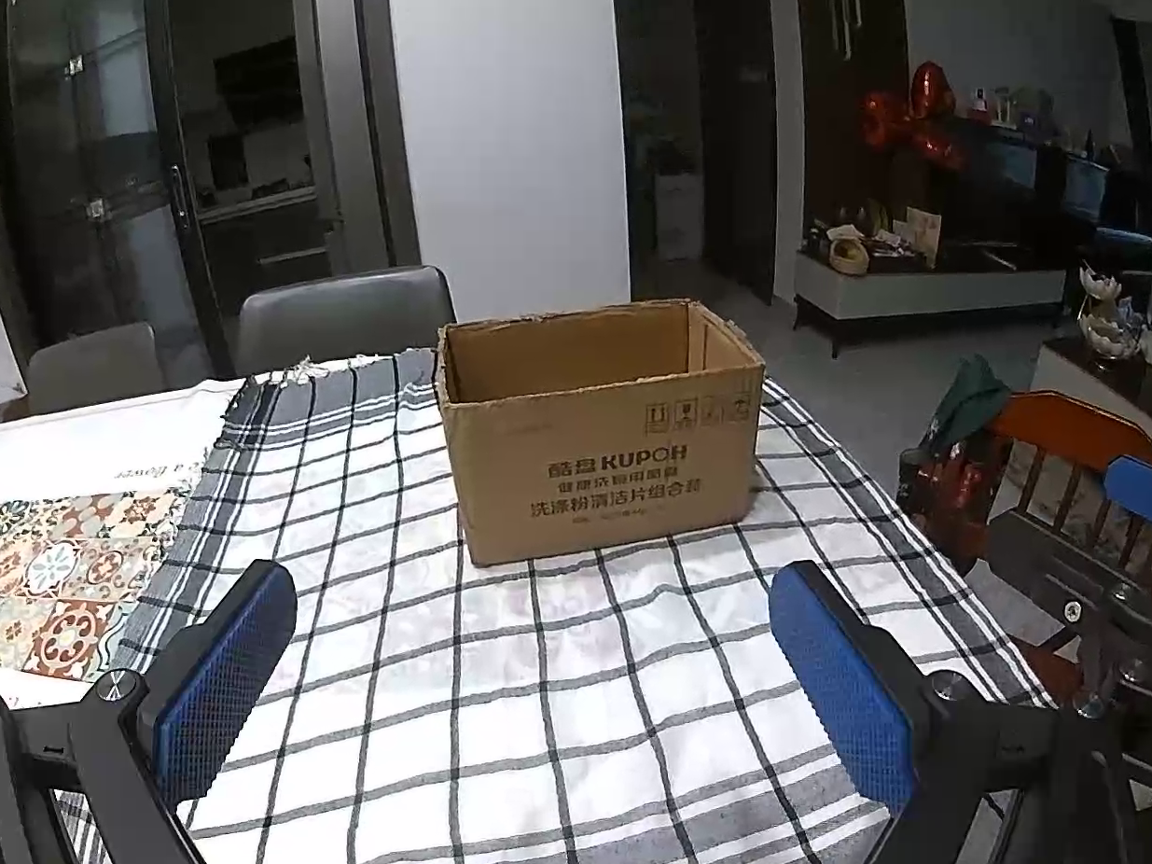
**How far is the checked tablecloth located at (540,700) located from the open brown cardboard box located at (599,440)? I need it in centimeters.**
I'd say 18.2 cm.

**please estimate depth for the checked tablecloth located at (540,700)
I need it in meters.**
The checked tablecloth located at (540,700) sits about 0.336 m away.

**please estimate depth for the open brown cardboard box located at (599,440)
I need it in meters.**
The camera is 0.400 m from the open brown cardboard box located at (599,440).

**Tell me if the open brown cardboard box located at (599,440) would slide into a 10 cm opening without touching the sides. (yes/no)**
no

